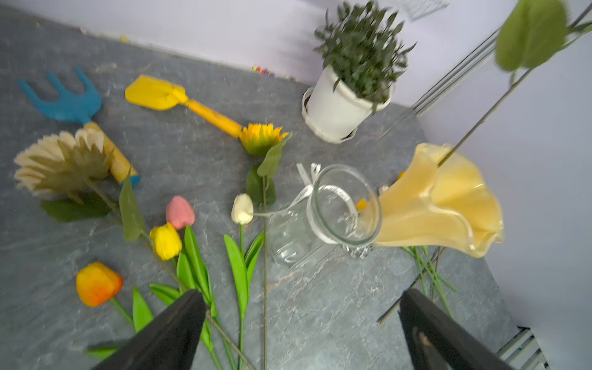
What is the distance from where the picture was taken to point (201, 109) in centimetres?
38.3

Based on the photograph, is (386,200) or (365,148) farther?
(365,148)

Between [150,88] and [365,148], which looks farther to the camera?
[365,148]

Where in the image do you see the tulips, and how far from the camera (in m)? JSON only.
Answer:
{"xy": [179, 211], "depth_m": 0.294}

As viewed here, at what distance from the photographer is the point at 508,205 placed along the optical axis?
23.47 inches

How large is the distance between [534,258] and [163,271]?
0.858 m

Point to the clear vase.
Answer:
[290,236]

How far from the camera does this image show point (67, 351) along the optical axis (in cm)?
22.5

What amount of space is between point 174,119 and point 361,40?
36.0 centimetres

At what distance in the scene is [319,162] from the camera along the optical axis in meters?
0.487

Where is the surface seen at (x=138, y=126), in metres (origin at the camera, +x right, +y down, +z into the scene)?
(-0.270, -0.089, 0.350)

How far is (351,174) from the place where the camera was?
26.0 cm

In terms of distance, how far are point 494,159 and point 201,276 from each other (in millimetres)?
823

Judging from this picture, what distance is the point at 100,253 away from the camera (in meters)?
0.269

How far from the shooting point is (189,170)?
0.356 m

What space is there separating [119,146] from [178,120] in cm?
9.9

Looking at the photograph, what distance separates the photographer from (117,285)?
0.805ft

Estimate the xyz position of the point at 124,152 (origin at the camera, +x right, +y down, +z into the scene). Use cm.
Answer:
(-27.3, -4.4, 32.6)
